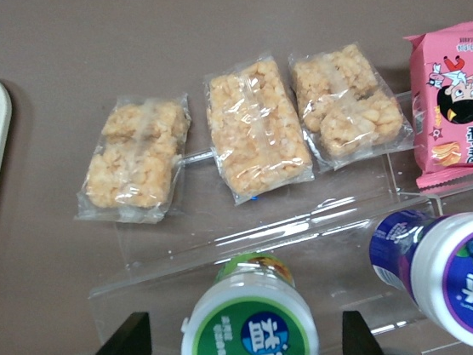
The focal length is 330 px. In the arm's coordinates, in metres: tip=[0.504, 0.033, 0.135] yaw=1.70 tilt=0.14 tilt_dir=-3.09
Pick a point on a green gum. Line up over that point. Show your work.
Green gum: pixel (249, 346)
Where the gripper would land: (249, 314)
Offset right in the picture ≈ 0.003 m
Offset up in the picture ≈ -0.002 m
Picture right, in the arm's axes = (cos(yaw), sin(yaw)) = (cos(1.70), sin(1.70)) = (-0.129, 0.992)
Picture up, in the arm's axes = (-sin(yaw), cos(yaw)) = (-0.992, -0.129)
Move = offset right × picture right + offset up × picture up = 0.003 × (-0.129, 0.992) + (-0.002) × (-0.992, -0.129) = (0.002, 0.003) m
Goal = tip + move = (0.504, 0.033) + (0.002, 0.003) = (0.506, 0.036) m
Distance to move = √(0.002² + 0.003²) = 0.004 m
Lined up already (within 0.02 m)? 0.004 < 0.02, so yes
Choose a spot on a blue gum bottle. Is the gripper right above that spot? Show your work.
Blue gum bottle: pixel (470, 283)
Where the gripper would land: (249, 314)
Offset right in the picture ≈ 0.089 m
Offset up in the picture ≈ 0.020 m
Picture right, in the arm's axes = (cos(yaw), sin(yaw)) = (cos(1.70), sin(1.70)) = (-0.129, 0.992)
Picture up, in the arm's axes = (-sin(yaw), cos(yaw)) = (-0.992, -0.129)
Move = offset right × picture right + offset up × picture up = 0.089 × (-0.129, 0.992) + 0.020 × (-0.992, -0.129) = (-0.031, 0.086) m
Goal = tip + move = (0.504, 0.033) + (-0.031, 0.086) = (0.473, 0.119) m
Distance to move = √((-0.031)² + 0.086²) = 0.091 m
Lined up (within 0.02 m)? 0.091 ≥ 0.02, so no
